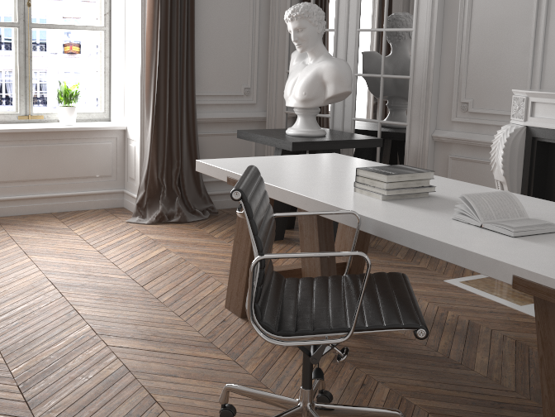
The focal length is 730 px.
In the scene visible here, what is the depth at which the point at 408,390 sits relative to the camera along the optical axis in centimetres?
301

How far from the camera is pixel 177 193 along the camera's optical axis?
18.7ft

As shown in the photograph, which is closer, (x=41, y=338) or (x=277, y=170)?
(x=41, y=338)

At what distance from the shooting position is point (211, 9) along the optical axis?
5805 mm

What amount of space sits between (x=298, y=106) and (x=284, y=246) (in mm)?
969

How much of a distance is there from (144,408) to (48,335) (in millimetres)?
850

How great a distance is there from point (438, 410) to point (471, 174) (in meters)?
2.51

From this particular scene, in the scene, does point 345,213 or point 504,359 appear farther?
point 504,359

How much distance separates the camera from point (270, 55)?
6.04m

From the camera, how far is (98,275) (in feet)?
14.0

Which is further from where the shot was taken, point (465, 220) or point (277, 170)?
point (277, 170)

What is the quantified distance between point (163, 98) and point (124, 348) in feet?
9.05

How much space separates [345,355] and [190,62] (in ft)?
12.8

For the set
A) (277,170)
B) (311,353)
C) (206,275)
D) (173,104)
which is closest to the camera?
(311,353)

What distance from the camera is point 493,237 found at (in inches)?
94.3

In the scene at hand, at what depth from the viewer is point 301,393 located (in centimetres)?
248

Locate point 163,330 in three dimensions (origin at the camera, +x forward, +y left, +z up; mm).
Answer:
(3485, 541, -577)

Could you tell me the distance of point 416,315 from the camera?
2.23 meters

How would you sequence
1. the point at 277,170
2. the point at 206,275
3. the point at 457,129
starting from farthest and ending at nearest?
the point at 457,129, the point at 206,275, the point at 277,170

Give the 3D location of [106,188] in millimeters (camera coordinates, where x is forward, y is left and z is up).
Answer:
(6007, 1427, 168)

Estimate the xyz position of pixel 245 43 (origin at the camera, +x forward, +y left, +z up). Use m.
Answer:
(6.03, 0.26, 1.38)

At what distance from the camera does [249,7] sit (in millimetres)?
5979

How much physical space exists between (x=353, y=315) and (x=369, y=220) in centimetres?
48
